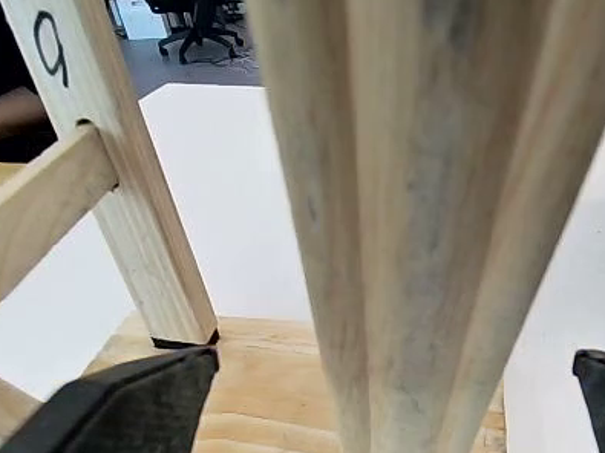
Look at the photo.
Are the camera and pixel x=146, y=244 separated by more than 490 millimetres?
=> no
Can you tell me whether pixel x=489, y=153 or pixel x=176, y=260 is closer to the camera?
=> pixel x=489, y=153
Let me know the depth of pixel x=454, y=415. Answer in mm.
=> 91 millimetres
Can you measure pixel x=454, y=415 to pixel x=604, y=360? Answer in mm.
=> 33 millimetres
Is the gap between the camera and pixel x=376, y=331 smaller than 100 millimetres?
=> yes
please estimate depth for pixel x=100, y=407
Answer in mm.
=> 66 millimetres
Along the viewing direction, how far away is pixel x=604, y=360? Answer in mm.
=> 76 millimetres
